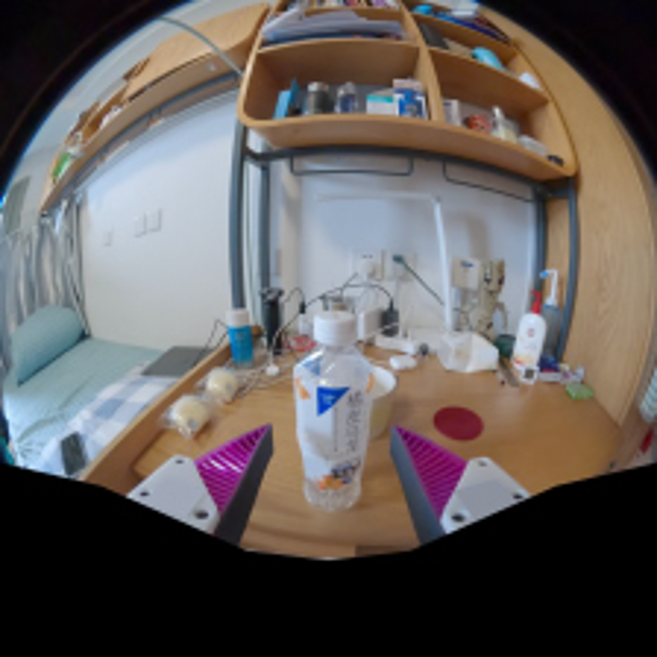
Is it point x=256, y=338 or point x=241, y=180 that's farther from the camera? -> point x=256, y=338
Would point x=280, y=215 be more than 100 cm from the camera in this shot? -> no
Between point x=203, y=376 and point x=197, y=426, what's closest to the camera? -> point x=197, y=426
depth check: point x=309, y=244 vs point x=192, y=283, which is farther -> point x=192, y=283
